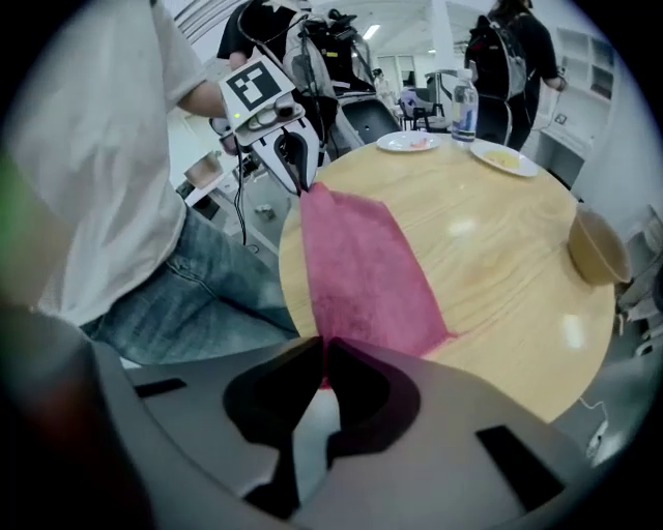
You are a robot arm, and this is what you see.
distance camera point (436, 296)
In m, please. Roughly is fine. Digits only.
0.13

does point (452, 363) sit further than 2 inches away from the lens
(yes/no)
Yes

